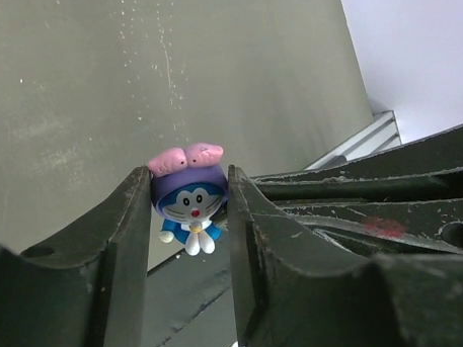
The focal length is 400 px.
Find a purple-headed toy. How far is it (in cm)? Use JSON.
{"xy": [188, 186], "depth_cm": 13.3}
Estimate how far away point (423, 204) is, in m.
0.13
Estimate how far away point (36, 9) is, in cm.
32.4
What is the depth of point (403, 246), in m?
0.13
